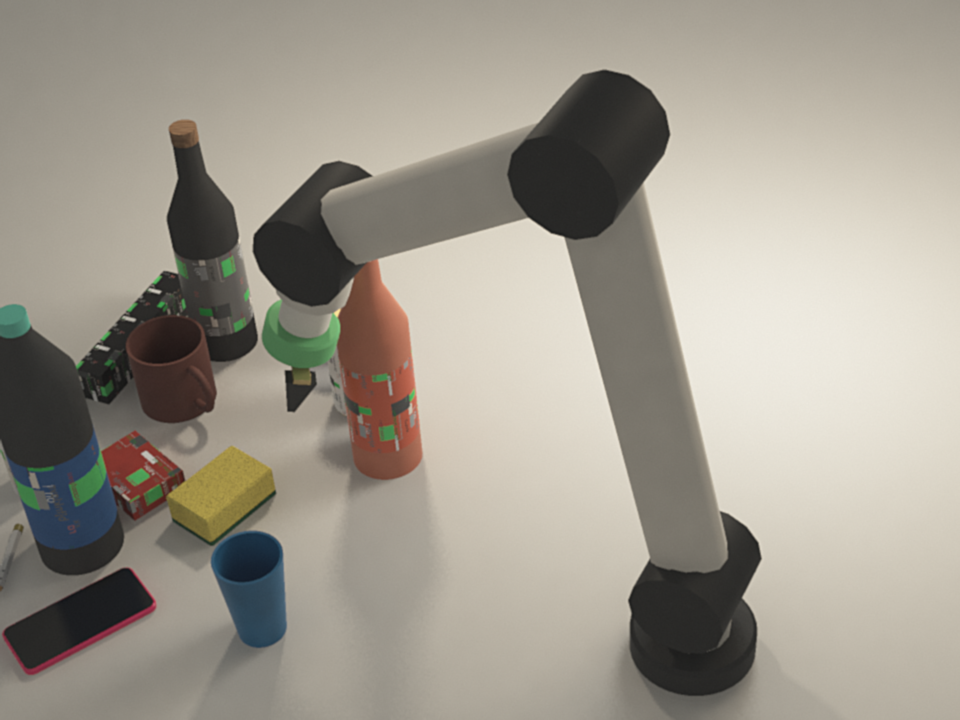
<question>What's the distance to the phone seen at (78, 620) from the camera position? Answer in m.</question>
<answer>1.62</answer>
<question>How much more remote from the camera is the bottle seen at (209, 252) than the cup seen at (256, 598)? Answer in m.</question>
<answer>0.28</answer>
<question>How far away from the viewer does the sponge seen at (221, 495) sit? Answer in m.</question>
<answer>1.70</answer>
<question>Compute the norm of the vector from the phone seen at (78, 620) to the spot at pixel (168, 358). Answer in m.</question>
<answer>0.37</answer>
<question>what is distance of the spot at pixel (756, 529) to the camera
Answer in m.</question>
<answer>1.67</answer>
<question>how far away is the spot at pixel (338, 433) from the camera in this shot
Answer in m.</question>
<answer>1.82</answer>
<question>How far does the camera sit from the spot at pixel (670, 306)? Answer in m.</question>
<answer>1.32</answer>
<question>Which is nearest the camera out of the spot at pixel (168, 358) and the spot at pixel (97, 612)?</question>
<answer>spot at pixel (97, 612)</answer>
